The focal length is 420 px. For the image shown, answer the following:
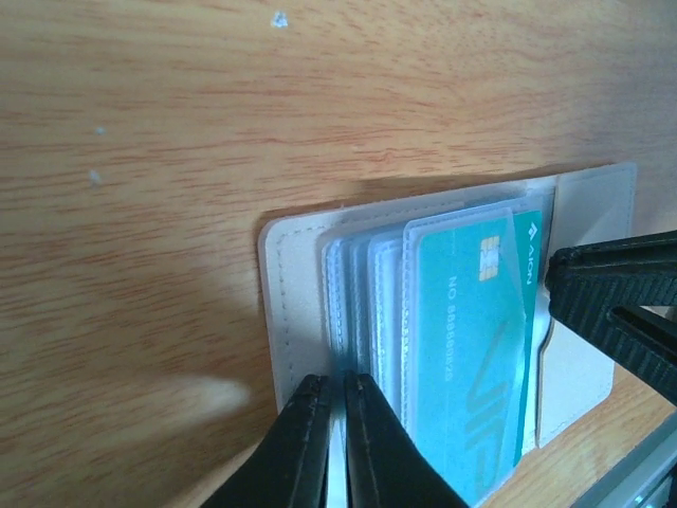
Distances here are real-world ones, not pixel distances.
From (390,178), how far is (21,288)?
76 mm

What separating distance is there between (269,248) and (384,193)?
0.107 feet

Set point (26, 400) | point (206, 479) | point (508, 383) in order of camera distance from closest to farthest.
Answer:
point (26, 400)
point (206, 479)
point (508, 383)

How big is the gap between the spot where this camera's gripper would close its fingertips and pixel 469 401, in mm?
41

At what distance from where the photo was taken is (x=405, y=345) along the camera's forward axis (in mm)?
96

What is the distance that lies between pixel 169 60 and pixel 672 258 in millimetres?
139

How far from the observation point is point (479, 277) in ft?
0.344

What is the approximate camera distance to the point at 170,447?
0.270 feet

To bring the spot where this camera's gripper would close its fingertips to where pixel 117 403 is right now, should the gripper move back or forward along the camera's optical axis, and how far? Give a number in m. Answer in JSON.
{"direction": "back", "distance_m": 0.020}

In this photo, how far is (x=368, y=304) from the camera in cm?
9.1

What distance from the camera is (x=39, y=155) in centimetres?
6.2

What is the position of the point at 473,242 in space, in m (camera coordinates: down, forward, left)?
(-0.002, 0.101, -0.034)

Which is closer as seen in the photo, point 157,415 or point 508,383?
point 157,415

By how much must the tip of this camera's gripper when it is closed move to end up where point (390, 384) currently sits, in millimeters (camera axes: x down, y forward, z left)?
(-2, 2, -12)

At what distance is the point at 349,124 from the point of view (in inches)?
3.58

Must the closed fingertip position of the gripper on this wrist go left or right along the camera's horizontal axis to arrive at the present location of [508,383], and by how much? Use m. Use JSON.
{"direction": "right", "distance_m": 0.052}

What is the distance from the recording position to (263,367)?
91mm

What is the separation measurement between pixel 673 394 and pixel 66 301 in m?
0.143

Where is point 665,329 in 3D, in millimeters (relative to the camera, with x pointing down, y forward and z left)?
(23, 119, -96)

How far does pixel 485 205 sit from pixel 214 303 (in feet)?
0.238

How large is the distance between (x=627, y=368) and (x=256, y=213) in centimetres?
11.0

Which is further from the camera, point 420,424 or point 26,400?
point 420,424

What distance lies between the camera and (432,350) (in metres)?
0.100

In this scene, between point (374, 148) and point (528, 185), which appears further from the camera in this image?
point (528, 185)

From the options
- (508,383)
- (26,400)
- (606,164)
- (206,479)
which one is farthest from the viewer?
(606,164)

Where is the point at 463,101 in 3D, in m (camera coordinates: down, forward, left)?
(-0.040, 0.109, -0.034)

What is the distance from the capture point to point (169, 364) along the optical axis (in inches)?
3.12
